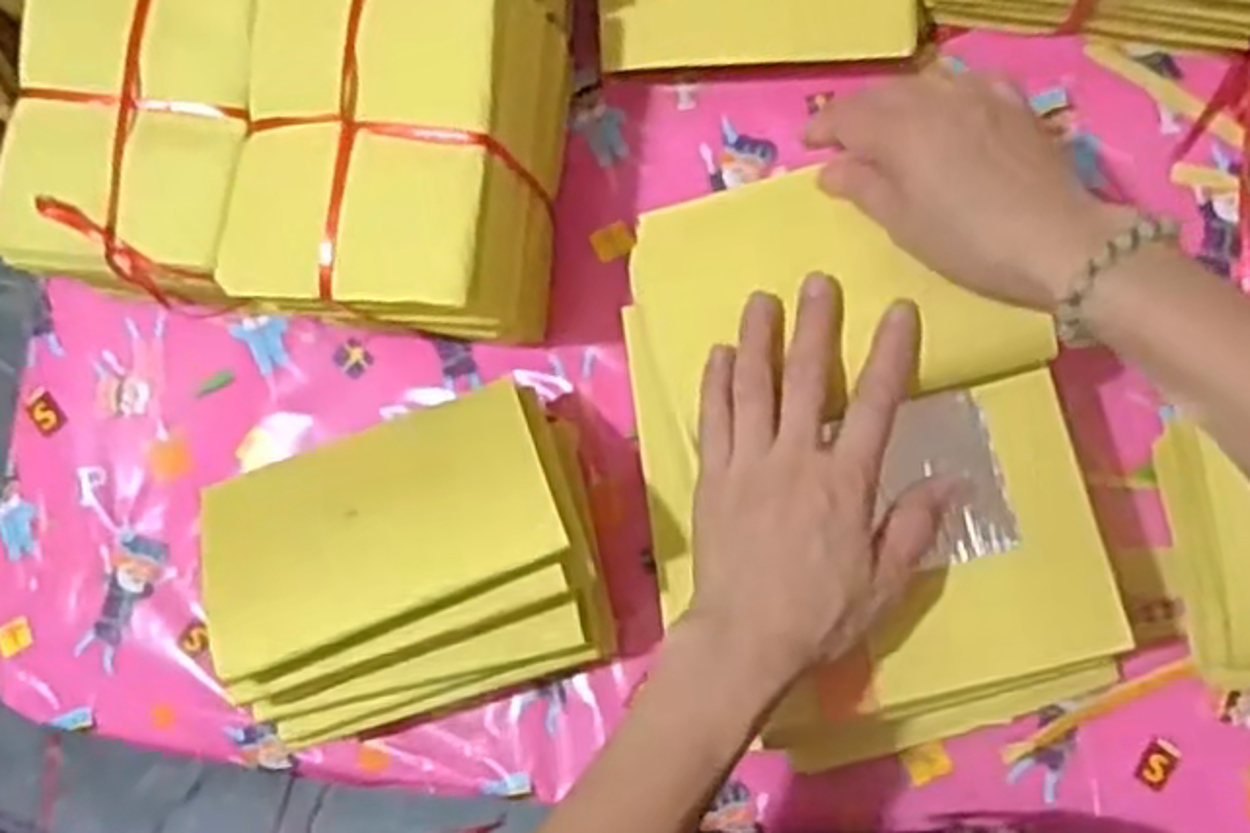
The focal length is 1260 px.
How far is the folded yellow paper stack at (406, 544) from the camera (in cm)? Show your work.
Opposite edges: (205, 633), (589, 504)
Physical size: about 19.5 cm
Size in the image = sqrt((589 - 205)^2 + (633 - 504)^2) = 405 px
Depth = focal length * physical size / size in the image = 1260 * 19.5 / 405 = 60.7 cm
